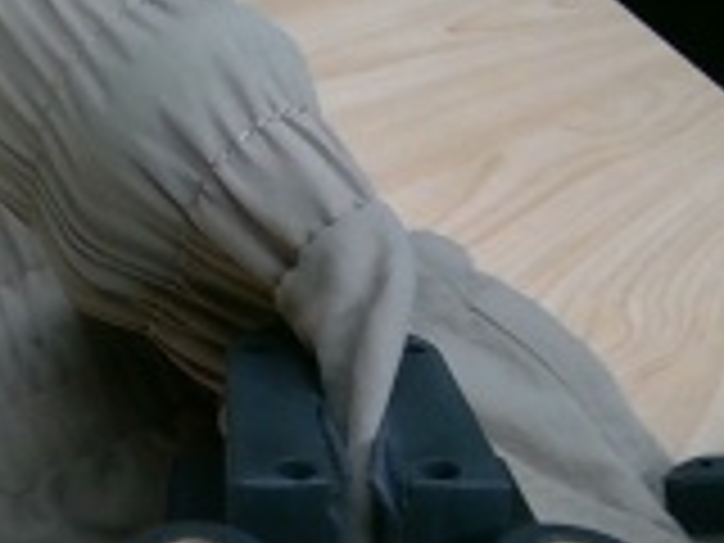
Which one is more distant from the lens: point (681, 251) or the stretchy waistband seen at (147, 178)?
point (681, 251)
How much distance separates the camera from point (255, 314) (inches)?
Its depth is about 4.8 inches.
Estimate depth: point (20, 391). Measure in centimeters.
16.5 centimeters.
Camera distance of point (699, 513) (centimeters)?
Estimated at 27.3 centimeters.
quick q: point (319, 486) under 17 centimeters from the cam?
yes
